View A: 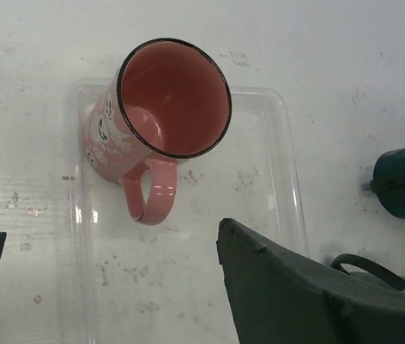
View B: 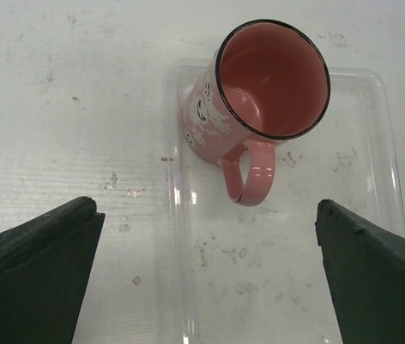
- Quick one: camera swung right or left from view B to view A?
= right
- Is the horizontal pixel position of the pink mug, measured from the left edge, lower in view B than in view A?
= no
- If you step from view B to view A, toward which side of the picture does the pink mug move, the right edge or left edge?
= left edge
